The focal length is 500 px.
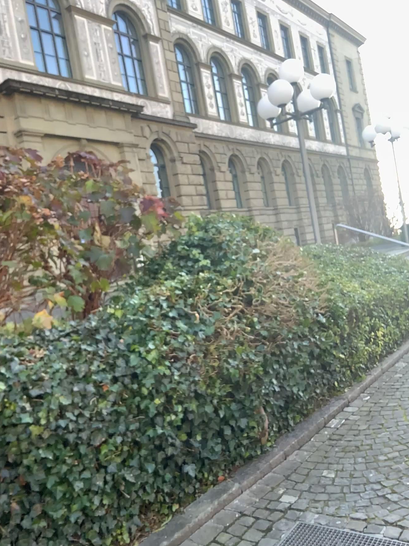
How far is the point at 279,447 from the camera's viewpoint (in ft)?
12.7

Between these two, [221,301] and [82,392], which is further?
[221,301]

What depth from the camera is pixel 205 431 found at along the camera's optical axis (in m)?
3.42

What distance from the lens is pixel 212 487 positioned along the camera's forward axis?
329cm

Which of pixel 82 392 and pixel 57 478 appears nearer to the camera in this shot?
pixel 57 478

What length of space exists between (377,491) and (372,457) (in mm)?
517

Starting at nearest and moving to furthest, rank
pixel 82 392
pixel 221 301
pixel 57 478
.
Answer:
pixel 57 478 < pixel 82 392 < pixel 221 301

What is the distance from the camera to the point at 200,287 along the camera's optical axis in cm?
371

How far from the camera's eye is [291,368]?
4.23 m

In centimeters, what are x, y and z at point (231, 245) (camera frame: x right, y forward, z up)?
(24, 443, 24)

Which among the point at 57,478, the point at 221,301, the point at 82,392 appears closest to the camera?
the point at 57,478

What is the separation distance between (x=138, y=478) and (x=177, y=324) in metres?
1.02

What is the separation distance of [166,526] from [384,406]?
2.45 metres

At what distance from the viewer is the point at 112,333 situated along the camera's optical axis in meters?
3.12

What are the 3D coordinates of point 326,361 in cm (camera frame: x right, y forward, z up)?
(119, 485, -87)

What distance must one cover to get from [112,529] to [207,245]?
252 centimetres

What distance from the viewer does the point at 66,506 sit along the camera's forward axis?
248 centimetres

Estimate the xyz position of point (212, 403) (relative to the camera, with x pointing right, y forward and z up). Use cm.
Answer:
(6, 346, -91)

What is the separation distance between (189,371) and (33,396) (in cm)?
110

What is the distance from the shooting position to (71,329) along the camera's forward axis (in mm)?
3027

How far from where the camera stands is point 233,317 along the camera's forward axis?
3890 mm

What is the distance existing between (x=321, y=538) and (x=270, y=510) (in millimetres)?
424
